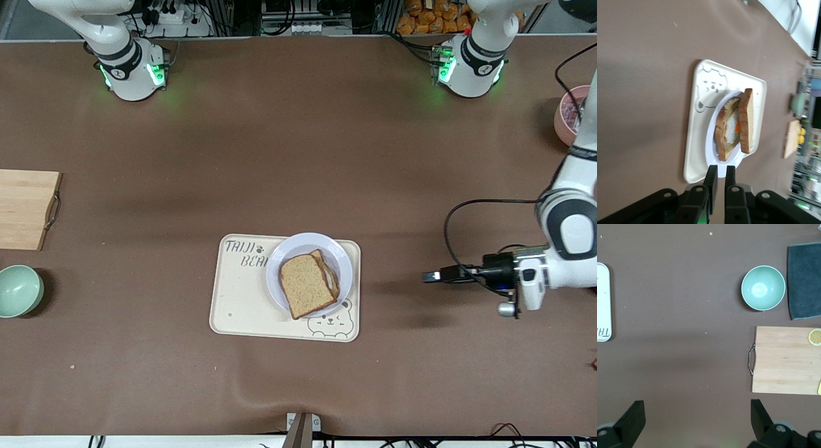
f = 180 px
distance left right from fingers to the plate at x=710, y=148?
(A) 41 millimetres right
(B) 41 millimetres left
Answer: B
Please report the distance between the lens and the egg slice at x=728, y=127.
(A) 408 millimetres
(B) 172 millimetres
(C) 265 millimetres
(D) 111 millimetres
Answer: A
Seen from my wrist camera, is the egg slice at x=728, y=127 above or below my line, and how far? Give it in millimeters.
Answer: 10 millimetres up
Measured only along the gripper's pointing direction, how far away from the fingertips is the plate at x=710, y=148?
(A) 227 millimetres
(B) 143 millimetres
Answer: A
